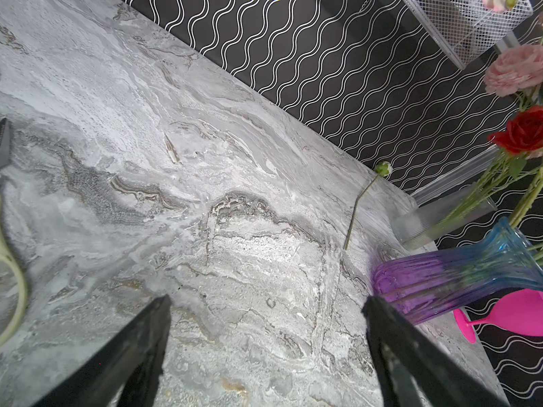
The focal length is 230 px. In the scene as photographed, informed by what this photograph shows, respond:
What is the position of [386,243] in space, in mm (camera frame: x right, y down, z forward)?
(279, 88, 562)

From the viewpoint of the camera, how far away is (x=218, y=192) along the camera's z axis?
1.104 ft

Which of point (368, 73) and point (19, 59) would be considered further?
point (368, 73)

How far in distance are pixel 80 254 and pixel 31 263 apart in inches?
1.23

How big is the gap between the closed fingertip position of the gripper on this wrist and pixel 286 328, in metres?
0.228

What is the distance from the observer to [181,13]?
47.0 centimetres

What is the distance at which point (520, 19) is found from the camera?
371 millimetres

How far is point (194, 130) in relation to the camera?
1.209 feet

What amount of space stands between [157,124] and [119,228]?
6.47 inches

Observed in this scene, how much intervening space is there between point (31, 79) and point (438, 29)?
23.53 inches

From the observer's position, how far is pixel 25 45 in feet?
0.884

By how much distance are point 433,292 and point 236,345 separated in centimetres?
32.5

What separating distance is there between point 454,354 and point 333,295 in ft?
1.142

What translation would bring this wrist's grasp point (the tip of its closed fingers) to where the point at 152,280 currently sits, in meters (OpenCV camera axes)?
(-0.120, 0.028, 0.139)

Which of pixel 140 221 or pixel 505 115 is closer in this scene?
pixel 140 221

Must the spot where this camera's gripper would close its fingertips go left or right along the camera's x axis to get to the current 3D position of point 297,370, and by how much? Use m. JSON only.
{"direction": "right", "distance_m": 0.032}

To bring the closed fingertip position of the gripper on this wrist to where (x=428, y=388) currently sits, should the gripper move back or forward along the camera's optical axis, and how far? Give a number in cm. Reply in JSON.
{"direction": "back", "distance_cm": 3.4}

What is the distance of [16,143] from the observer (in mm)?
220

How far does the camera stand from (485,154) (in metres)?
0.737

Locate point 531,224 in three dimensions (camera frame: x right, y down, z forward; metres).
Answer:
(0.693, 0.052, 0.616)

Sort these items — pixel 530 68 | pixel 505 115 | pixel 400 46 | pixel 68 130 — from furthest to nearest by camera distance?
pixel 505 115 > pixel 400 46 > pixel 530 68 > pixel 68 130

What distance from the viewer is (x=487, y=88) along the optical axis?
38.7 cm

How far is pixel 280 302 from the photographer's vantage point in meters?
0.312

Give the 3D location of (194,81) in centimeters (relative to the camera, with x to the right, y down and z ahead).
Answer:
(-15.0, -22.3, 43.2)

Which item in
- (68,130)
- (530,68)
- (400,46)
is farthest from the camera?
(400,46)

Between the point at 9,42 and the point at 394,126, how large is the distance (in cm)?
80.4

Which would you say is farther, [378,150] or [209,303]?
[378,150]
